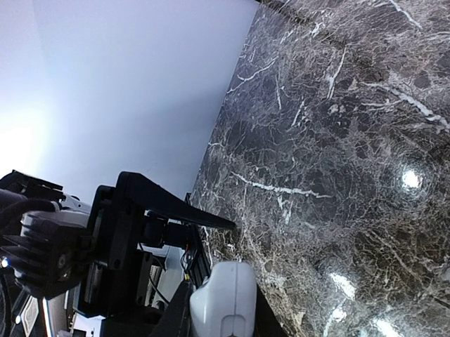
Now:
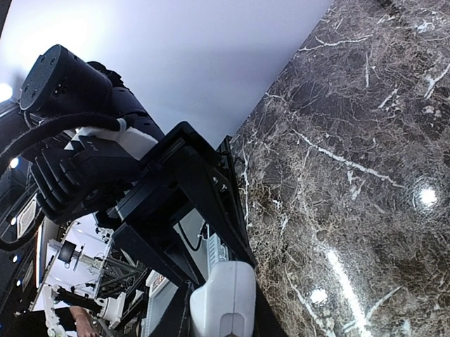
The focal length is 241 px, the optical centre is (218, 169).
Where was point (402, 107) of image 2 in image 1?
[310, 117]
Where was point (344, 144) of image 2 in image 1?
[271, 172]
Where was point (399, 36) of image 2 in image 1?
[298, 48]
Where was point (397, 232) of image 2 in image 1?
[330, 242]
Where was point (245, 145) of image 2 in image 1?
[200, 199]
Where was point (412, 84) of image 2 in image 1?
[315, 90]
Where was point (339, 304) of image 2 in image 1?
[297, 328]
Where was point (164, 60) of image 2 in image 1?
[109, 138]
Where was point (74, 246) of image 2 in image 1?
[84, 332]
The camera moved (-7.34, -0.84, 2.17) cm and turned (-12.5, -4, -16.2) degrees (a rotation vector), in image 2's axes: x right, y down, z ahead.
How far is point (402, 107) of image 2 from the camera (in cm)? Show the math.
Match in image 1: (310, 117)
Lens distortion: too large to triangulate
Depth ≈ 23.2 cm
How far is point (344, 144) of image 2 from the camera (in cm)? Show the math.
Match in image 1: (271, 172)
Lens distortion: too large to triangulate
Depth ≈ 30.5 cm
